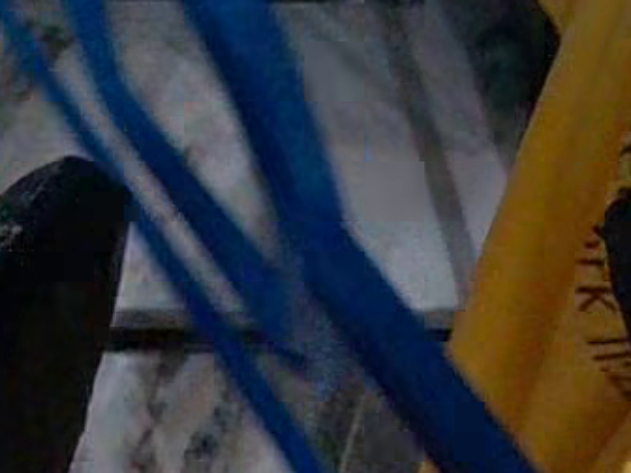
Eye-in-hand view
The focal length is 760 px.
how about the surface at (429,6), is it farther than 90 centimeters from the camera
yes
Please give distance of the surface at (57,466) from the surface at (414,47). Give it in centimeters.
Around 107.1 centimeters.
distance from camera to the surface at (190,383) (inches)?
Approximately 33.2 inches.
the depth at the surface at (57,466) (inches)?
Close to 3.1 inches.
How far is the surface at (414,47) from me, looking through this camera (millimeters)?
It's roughly 1094 millimeters from the lens.
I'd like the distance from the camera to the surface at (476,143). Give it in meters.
0.992 meters, roughly.
